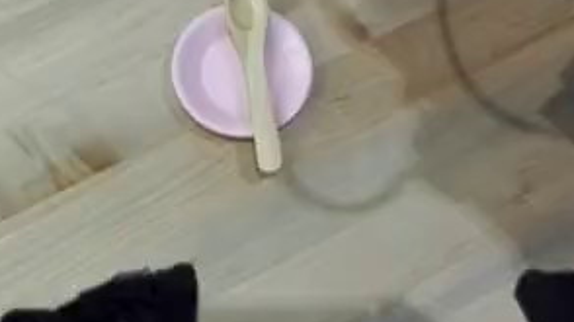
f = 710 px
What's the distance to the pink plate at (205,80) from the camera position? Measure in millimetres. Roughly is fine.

411

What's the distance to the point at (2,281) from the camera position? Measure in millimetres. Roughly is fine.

367

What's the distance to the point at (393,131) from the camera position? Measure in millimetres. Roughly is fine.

425

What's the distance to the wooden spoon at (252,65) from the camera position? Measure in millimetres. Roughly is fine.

404

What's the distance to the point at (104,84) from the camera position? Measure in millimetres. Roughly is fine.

406

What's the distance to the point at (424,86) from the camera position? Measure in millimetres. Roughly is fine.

435

